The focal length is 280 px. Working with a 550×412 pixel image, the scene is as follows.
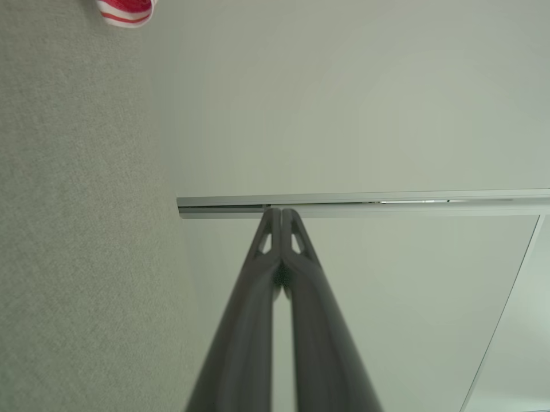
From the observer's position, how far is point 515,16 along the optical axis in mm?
521

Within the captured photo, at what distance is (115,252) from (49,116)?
0.403 feet

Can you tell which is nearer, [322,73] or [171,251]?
[171,251]

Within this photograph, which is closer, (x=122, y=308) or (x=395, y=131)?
(x=122, y=308)

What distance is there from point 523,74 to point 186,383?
88.8 centimetres

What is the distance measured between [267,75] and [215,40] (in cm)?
12.9

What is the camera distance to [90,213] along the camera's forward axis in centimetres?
22.8

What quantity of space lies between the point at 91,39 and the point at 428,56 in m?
0.62

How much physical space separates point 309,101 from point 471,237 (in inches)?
23.54

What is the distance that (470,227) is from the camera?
2.482 feet

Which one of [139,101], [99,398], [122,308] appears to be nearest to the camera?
[99,398]

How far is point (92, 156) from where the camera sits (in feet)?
0.77

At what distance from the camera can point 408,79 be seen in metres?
0.60

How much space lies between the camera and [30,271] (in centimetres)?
17.4

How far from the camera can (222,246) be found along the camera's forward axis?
0.83 meters

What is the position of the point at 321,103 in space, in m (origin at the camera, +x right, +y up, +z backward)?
(0.107, 0.237, -0.633)

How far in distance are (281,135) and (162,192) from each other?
1.223 feet

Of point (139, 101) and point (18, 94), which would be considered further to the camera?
point (139, 101)

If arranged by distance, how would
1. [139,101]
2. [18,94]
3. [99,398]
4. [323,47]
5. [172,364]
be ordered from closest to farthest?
[18,94] < [99,398] < [139,101] < [172,364] < [323,47]

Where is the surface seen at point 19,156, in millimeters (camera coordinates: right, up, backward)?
(-153, 30, -169)

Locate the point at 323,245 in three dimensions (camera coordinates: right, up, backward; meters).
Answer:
(0.143, -0.113, -0.812)

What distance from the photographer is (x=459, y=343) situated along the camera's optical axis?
892mm

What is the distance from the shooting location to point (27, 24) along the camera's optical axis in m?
0.17
